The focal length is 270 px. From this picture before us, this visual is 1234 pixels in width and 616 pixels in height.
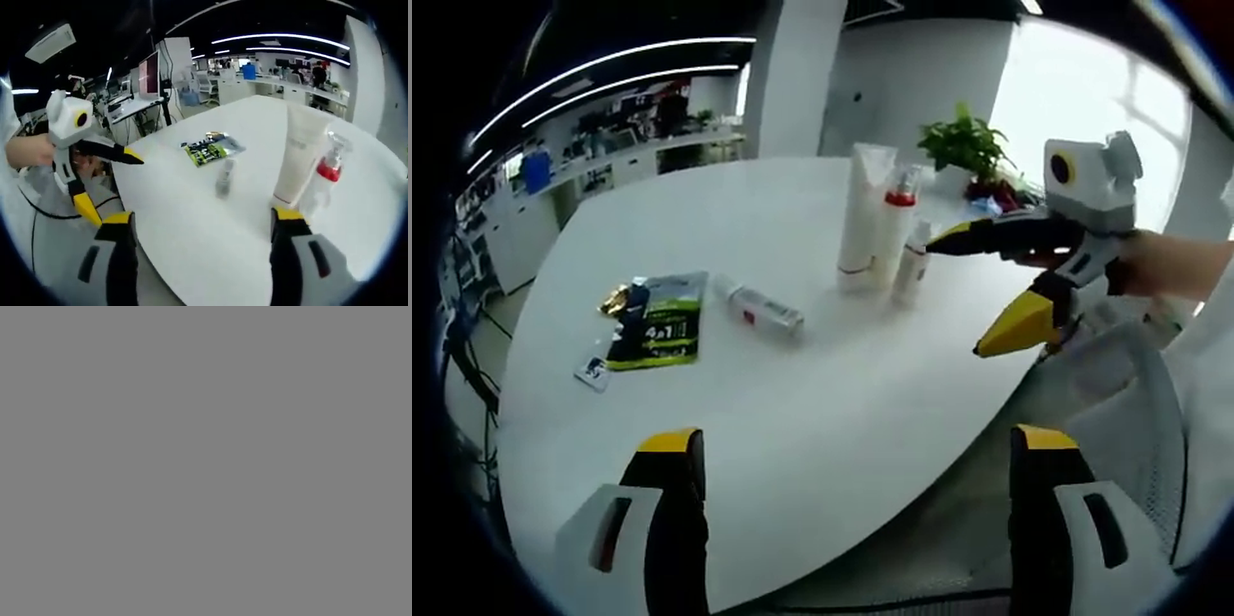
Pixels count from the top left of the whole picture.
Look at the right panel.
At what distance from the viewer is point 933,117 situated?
2067 millimetres

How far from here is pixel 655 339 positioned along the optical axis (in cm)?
23.9

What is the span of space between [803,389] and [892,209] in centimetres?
22.3

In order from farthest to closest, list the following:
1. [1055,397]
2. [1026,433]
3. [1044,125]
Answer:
[1044,125] → [1055,397] → [1026,433]

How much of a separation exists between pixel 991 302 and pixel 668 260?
524mm

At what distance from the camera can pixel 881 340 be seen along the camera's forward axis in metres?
0.300

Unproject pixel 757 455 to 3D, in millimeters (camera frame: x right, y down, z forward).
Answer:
(-72, 108, 184)

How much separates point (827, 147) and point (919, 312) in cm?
345.8

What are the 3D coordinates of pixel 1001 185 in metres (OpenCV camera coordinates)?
(0.590, -0.510, 0.853)

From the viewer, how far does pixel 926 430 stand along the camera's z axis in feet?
0.733

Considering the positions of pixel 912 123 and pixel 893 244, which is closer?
pixel 893 244

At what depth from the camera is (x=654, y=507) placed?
125 millimetres

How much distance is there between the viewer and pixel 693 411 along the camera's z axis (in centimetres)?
19.7

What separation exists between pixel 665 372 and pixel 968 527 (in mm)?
304

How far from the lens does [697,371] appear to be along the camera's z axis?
22.8 cm

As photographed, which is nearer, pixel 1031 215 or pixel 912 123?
pixel 1031 215

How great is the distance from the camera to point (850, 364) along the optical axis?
26.8 cm
